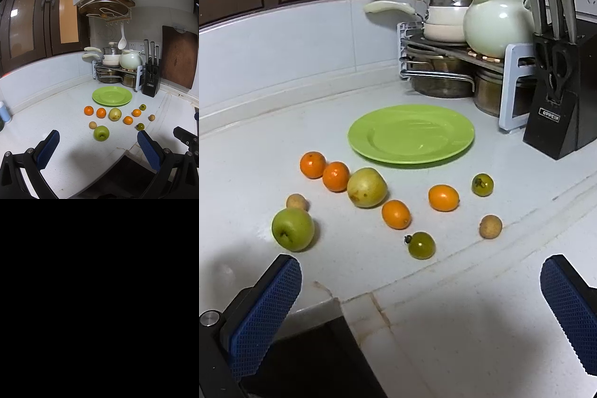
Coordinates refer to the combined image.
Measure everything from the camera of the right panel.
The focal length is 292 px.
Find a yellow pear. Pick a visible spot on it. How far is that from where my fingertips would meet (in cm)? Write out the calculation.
Where the fingertips would meet: pixel (424, 249), depth ≈ 12.9 cm
Yellow pear: pixel (366, 187), depth ≈ 34.6 cm
Forward = object depth − fingertip depth = 34.6 − 12.9 = 21.7 cm
Right of the fingertips ≈ -6.7 cm
Down from the fingertips ≈ -1.5 cm
Distance = √(forward² + right² + down²) = √(21.7² + (-6.7)² + (-1.5)²) = 22.8 cm
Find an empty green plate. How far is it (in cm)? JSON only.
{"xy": [411, 134], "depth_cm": 52.2}
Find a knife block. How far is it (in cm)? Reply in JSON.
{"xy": [564, 95], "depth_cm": 41.3}
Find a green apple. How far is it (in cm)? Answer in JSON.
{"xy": [292, 229], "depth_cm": 28.6}
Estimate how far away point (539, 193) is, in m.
0.389
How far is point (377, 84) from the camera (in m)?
0.780
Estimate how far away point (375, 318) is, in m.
0.242
